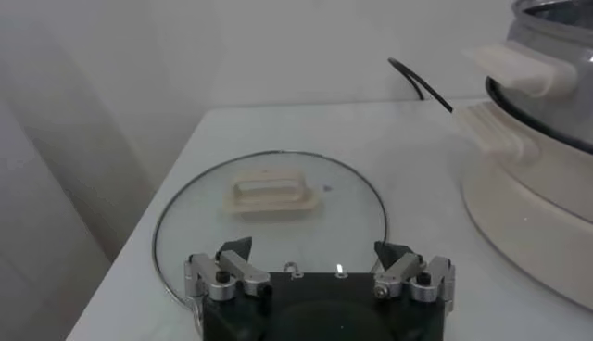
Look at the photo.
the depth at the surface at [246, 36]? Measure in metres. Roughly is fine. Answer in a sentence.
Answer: From the lens, the surface at [246, 36] is about 0.57 metres away.
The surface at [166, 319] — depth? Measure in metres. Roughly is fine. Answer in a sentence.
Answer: From the viewpoint of this photo, the surface at [166, 319] is 0.29 metres away.
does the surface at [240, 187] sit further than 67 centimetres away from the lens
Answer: No.
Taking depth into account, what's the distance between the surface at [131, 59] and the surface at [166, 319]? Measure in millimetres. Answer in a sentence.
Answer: In the real scene, the surface at [131, 59] and the surface at [166, 319] are separated by 508 millimetres, point to point.
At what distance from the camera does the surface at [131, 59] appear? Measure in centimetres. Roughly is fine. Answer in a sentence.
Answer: From the viewpoint of this photo, the surface at [131, 59] is 59 centimetres away.
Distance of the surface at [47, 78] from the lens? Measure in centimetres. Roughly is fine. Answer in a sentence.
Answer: The camera sees the surface at [47, 78] at a depth of 61 centimetres.
